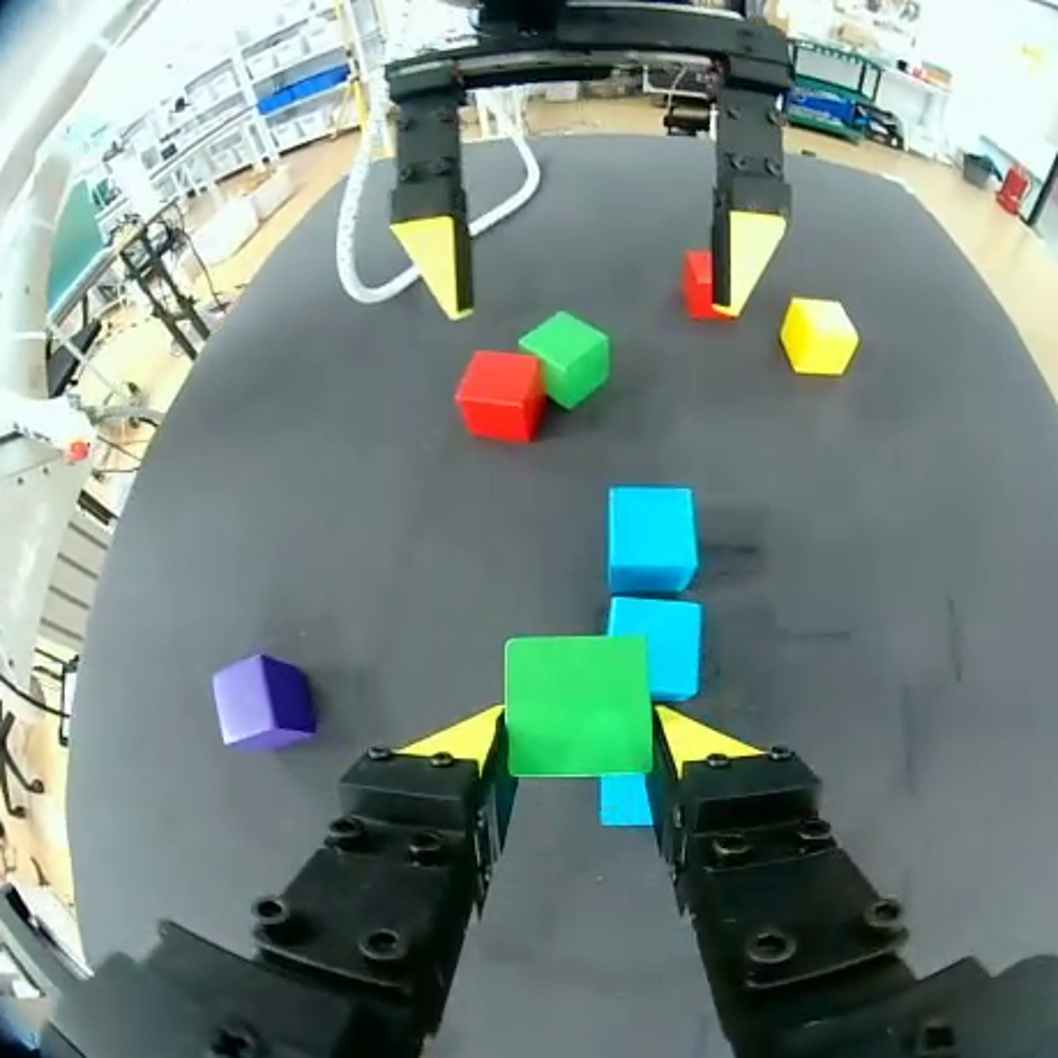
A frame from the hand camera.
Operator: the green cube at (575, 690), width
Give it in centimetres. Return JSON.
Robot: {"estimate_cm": 2.9}
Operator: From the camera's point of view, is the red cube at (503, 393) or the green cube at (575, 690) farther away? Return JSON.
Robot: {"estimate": "red cube"}
